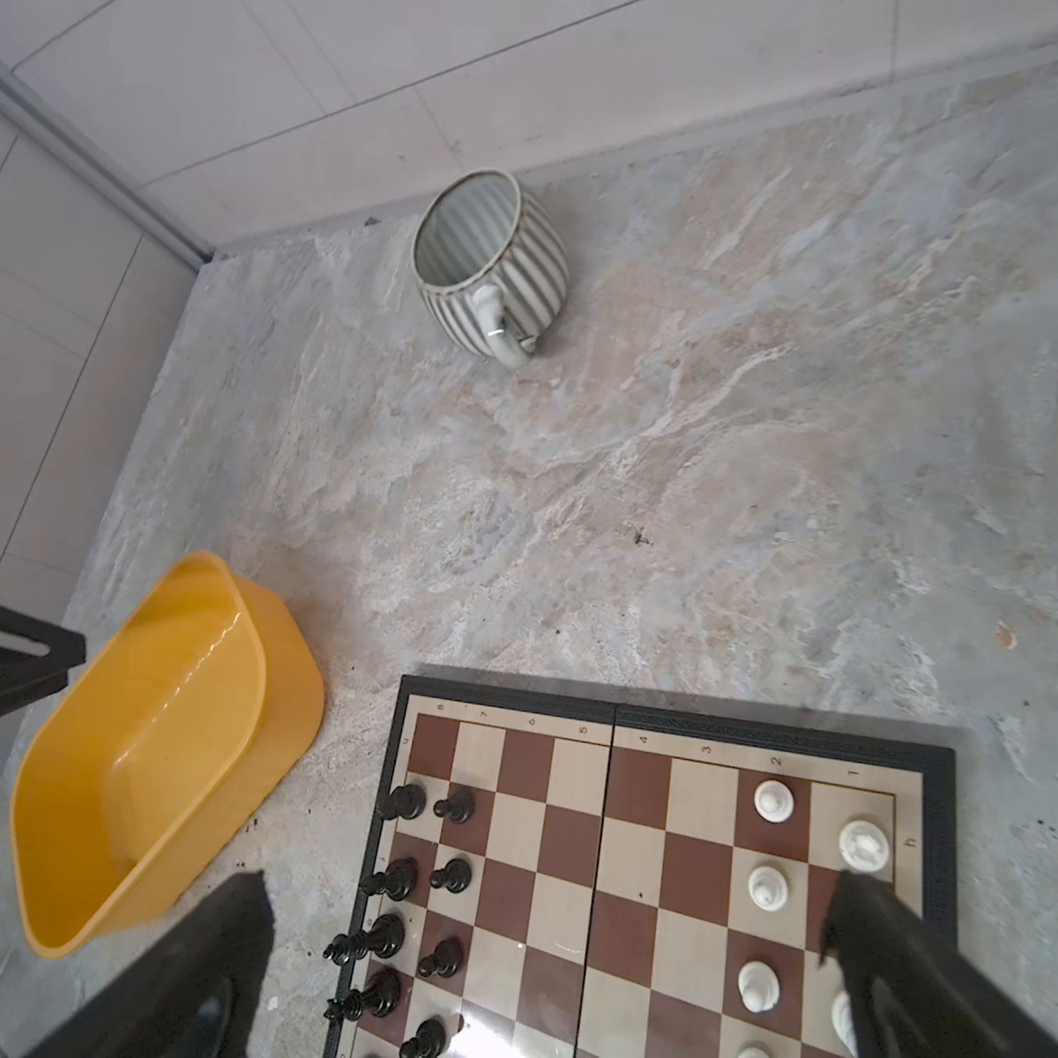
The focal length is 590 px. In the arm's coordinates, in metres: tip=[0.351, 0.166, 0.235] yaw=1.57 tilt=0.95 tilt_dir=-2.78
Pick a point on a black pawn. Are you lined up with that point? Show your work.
Black pawn: pixel (455, 806)
Going straight down, the gripper lands at: (743, 862)
Offset right in the picture ~ -0.147 m
Offset up in the picture ~ 0.025 m
Picture right, in the arm's axes = (cos(yaw), sin(yaw)) = (cos(1.57), sin(1.57)) = (0.001, 1.000)
Picture up, in the arm's axes = (-sin(yaw), cos(yaw)) = (-1.000, 0.001)
Move = offset right * picture right + offset up * picture up = -0.147 * (0.001, 1.000) + 0.025 * (-1.000, 0.001) = (-0.025, -0.147) m
New position = tip + move = (0.351, 0.166) + (-0.025, -0.147) = (0.326, 0.019) m
Length of the move = sqrt((-0.025)**2 + (-0.147)**2) = 0.149 m
Lined up (within 0.02 m)? 0.149 >= 0.02, so no
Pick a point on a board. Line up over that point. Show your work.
Board: pixel (607, 923)
Going straight down, the gripper lands at: (743, 862)
Offset right in the picture ~ -0.065 m
Offset up in the picture ~ -0.025 m
Picture right, in the arm's axes = (cos(yaw), sin(yaw)) = (cos(1.57), sin(1.57)) = (0.001, 1.000)
Picture up, in the arm's axes = (-sin(yaw), cos(yaw)) = (-1.000, 0.001)
Move = offset right * picture right + offset up * picture up = -0.065 * (0.001, 1.000) + (-0.025) * (-1.000, 0.001) = (0.025, -0.065) m
New position = tip + move = (0.351, 0.166) + (0.025, -0.065) = (0.376, 0.101) m
Length of the move = sqrt(0.025**2 + (-0.065)**2) = 0.070 m
Lined up to begin with (within 0.02 m)? 0.070 >= 0.02, so no
